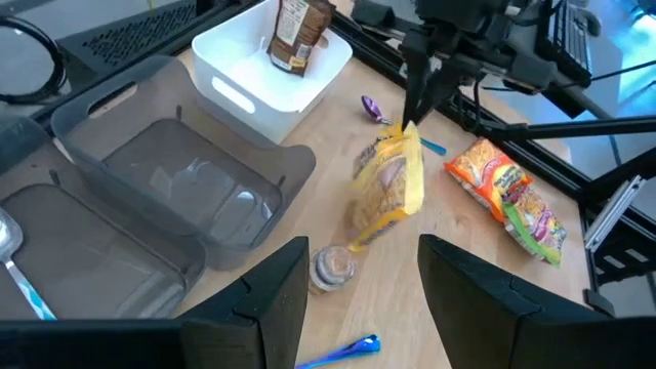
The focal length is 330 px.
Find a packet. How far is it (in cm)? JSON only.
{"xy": [301, 22], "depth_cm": 44.8}
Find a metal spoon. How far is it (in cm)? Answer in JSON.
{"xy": [10, 229], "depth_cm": 26.4}
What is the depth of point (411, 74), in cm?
30.6
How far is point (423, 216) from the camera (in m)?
0.47
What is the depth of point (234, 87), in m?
0.35
